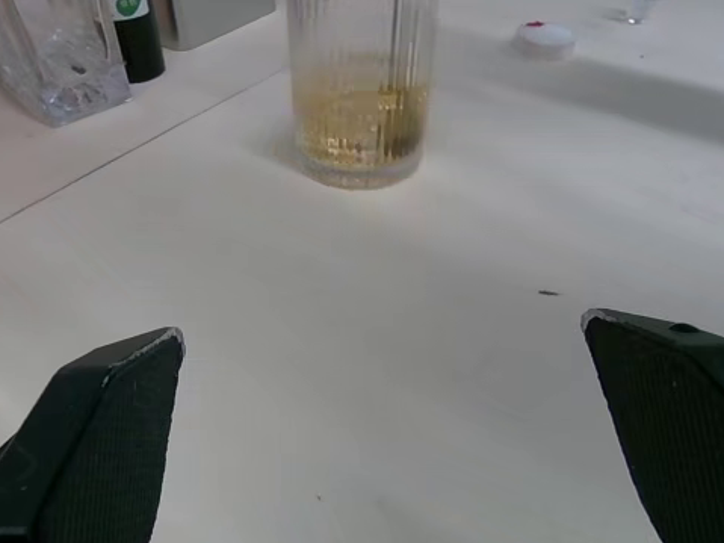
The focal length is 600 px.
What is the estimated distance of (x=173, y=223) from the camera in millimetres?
282

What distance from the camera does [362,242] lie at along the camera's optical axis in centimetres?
27.3

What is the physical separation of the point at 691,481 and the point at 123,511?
70mm

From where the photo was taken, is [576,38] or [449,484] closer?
[449,484]

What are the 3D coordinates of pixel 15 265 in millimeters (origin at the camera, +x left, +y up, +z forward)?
(157, 3, 260)

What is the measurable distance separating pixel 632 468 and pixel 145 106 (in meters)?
0.356

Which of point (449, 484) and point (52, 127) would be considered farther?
point (52, 127)

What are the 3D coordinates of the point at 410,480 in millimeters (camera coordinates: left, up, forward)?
(-15, -65, 184)

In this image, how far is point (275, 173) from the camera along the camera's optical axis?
1.038 feet

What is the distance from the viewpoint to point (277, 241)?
273 millimetres

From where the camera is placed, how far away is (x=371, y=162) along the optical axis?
29.7 cm

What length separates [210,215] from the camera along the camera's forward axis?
288 millimetres

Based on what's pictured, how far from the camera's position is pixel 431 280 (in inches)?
9.97

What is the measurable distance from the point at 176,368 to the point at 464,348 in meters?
0.145

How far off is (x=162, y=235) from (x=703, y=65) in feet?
1.222

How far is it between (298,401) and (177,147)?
193mm

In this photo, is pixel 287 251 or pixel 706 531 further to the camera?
pixel 287 251

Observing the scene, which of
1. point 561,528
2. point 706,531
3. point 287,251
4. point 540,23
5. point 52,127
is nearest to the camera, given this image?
point 706,531

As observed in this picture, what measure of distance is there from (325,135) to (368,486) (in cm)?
17.6

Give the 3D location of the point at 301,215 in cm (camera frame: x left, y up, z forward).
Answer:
(3.0, 2.7, 28.9)

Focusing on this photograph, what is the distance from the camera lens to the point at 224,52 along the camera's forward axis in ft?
1.407

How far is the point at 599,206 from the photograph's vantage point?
11.51 inches

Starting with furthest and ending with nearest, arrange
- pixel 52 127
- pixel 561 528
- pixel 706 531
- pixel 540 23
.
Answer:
pixel 540 23
pixel 52 127
pixel 561 528
pixel 706 531
